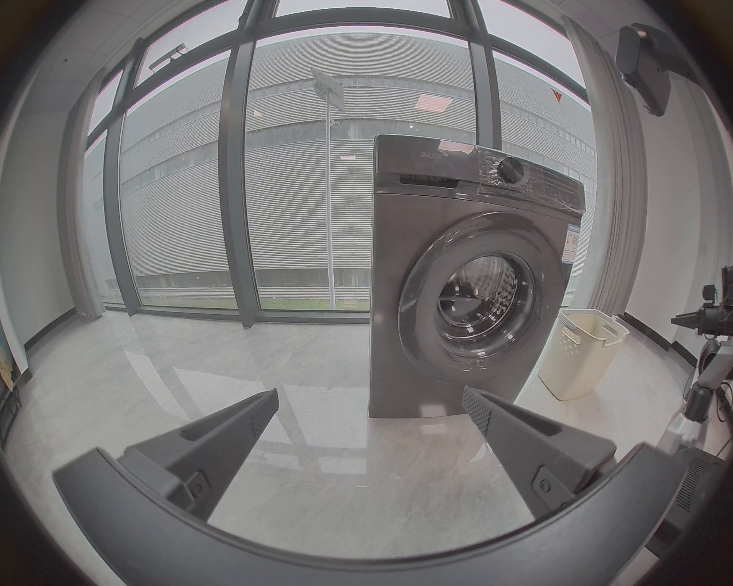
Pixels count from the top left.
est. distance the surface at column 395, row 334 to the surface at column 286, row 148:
115.6 centimeters
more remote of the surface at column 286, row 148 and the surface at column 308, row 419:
the surface at column 286, row 148
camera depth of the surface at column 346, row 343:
108.8 centimeters
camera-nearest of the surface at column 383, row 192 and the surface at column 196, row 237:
the surface at column 383, row 192
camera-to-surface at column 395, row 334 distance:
48.4 centimeters
